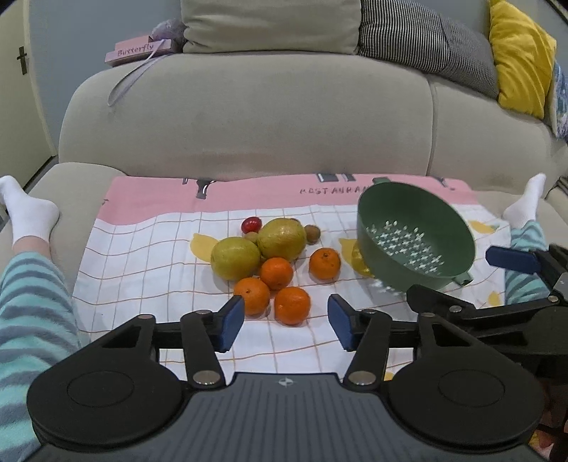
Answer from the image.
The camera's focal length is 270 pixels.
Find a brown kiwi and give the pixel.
(312, 232)
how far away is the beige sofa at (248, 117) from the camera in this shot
~0.515 metres.
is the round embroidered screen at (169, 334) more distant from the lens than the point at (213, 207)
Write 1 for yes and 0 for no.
No round embroidered screen visible.
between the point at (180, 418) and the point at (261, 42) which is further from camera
The point at (261, 42).
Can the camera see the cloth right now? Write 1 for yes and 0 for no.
1
